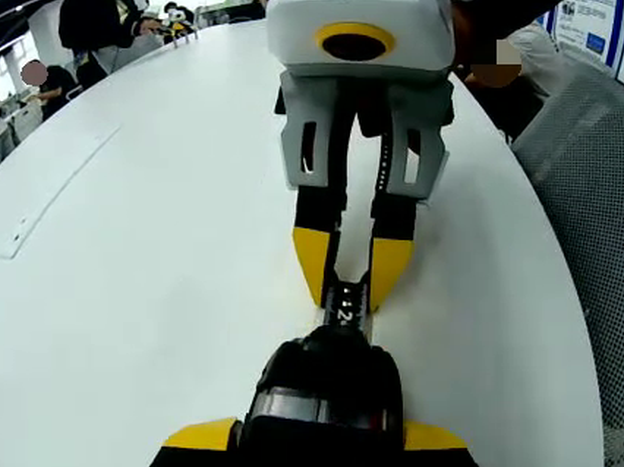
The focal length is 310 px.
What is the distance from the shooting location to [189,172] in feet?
0.994

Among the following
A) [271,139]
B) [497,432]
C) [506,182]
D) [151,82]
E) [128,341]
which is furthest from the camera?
[151,82]

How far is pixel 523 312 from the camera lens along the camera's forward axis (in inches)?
6.73

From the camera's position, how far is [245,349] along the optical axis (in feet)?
0.550

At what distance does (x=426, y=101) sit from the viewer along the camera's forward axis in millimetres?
134

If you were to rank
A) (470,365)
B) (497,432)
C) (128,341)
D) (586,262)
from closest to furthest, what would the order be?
(497,432) → (470,365) → (128,341) → (586,262)

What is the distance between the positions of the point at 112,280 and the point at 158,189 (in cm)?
11.2

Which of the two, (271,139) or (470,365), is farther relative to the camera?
(271,139)

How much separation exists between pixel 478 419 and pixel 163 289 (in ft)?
0.722

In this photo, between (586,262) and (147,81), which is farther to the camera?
(147,81)

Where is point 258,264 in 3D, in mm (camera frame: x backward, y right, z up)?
(-211, -37, -21)

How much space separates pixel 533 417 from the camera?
0.122 metres

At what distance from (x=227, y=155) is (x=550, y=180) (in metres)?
0.341

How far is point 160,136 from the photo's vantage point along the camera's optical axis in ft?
1.245

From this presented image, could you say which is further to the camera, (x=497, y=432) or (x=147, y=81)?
(x=147, y=81)

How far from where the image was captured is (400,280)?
0.642 feet

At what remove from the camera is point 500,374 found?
5.70 inches

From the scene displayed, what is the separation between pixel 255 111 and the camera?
0.395 metres

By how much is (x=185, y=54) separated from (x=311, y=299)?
1.019m

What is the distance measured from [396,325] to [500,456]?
0.102m

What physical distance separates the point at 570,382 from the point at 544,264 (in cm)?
9.9

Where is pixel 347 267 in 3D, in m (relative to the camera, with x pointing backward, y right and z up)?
(-0.205, 0.024, -0.022)

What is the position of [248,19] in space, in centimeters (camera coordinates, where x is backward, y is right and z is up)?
(-146.8, -37.6, 126.5)
